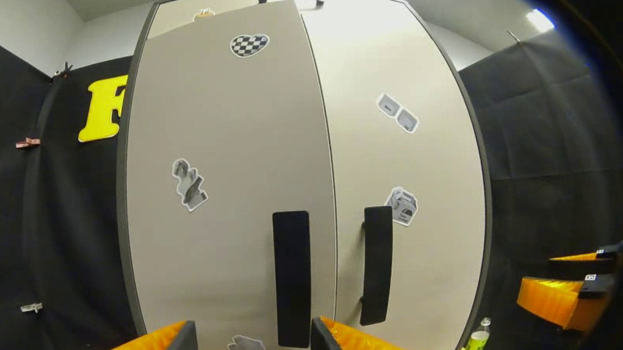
The z-distance from the camera to the surface at (112, 246) is 23.5 inches.
The surface at (69, 114) is at a depth of 23.5 inches.
Between the surface at (112, 246) and the surface at (133, 87), the distance is 26.3 inches.
The range from the camera to the surface at (108, 101) is 26.5 inches.
The surface at (65, 111) lies at roughly 23.3 inches from the camera.
Along the camera's viewing axis, the surface at (133, 87) is 10.6 inches out.
